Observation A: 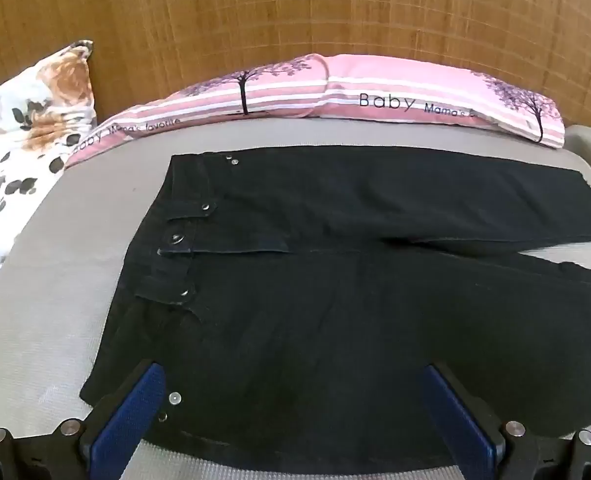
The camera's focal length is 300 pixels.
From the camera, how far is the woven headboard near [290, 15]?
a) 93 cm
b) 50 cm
b) 50 cm
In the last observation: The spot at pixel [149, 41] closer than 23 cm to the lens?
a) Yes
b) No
b) No
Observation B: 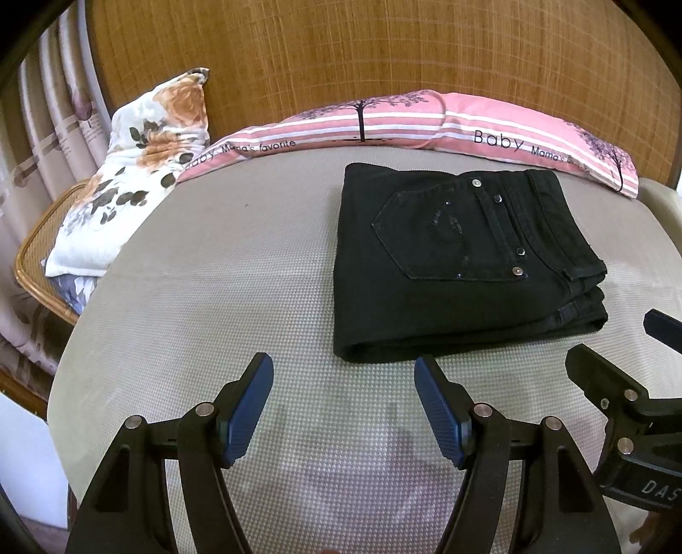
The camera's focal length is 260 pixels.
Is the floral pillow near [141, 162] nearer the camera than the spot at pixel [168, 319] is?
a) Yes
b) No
b) No
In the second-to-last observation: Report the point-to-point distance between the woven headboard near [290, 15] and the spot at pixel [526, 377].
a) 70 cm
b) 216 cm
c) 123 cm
a) 70 cm
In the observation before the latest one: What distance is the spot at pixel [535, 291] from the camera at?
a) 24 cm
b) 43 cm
a) 24 cm
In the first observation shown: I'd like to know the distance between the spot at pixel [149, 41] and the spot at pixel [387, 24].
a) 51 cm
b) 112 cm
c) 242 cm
a) 51 cm
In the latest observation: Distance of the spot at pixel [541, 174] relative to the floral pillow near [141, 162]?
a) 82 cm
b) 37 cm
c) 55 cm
a) 82 cm
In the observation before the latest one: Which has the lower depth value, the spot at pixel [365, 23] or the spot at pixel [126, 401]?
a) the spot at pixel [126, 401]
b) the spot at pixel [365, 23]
a) the spot at pixel [126, 401]
